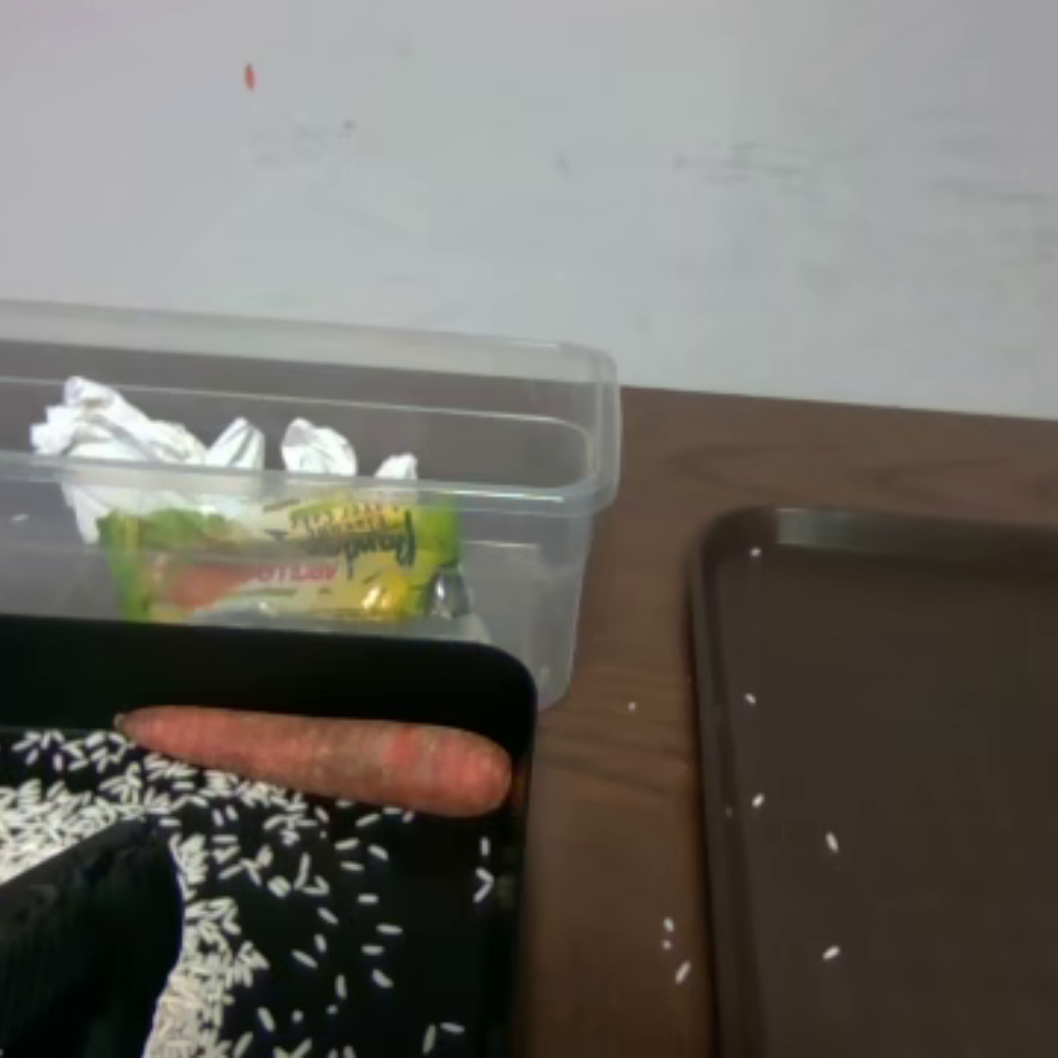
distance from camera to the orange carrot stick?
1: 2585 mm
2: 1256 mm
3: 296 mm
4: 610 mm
3: 296 mm
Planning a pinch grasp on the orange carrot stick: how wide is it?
23 mm
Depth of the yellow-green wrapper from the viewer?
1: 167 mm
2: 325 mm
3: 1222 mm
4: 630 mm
2: 325 mm
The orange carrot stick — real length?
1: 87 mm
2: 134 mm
2: 134 mm
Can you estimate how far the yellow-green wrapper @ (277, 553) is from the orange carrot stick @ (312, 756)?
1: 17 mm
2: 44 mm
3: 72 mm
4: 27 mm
3: 72 mm
